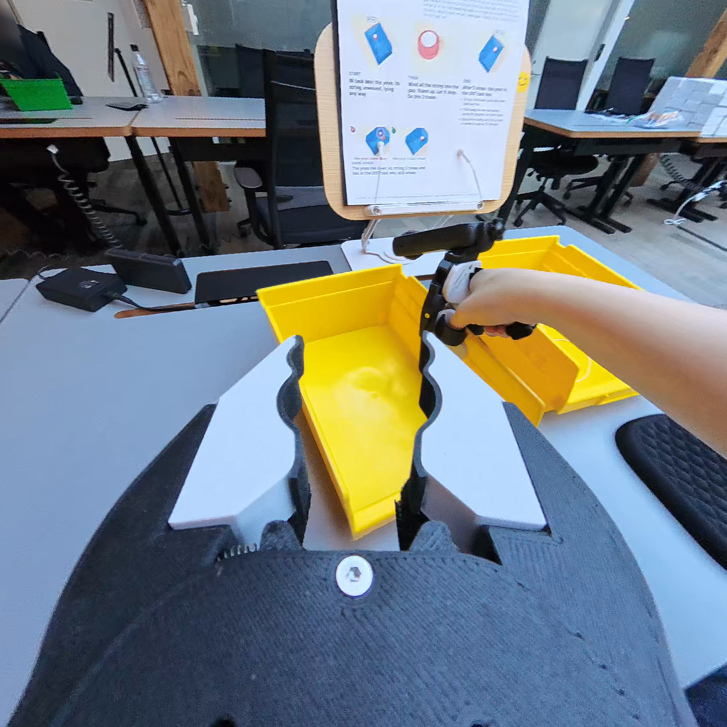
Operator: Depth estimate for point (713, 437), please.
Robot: 21 cm or so.
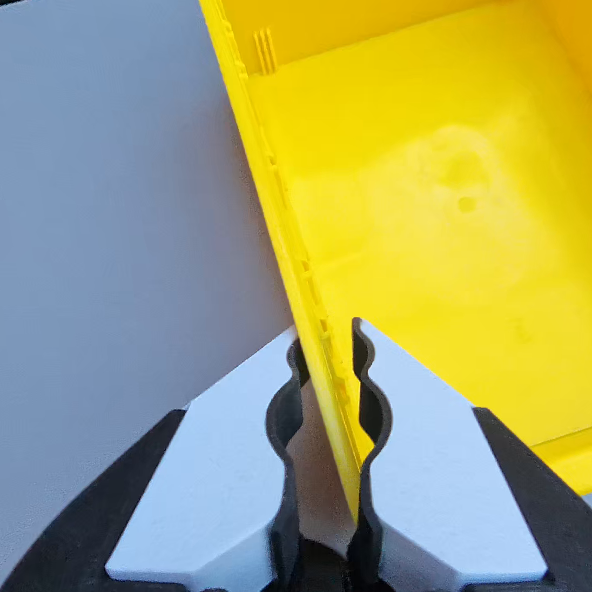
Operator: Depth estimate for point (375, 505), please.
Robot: 7 cm or so.
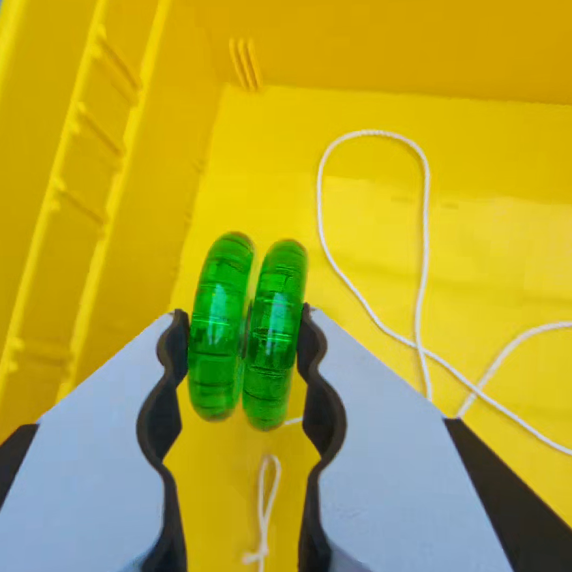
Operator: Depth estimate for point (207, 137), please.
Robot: 23 cm or so.
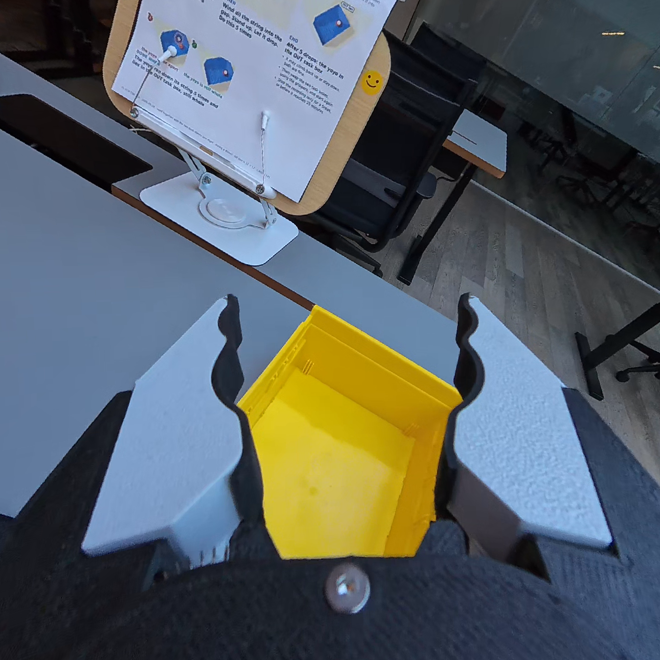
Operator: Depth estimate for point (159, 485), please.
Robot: 7 cm or so.
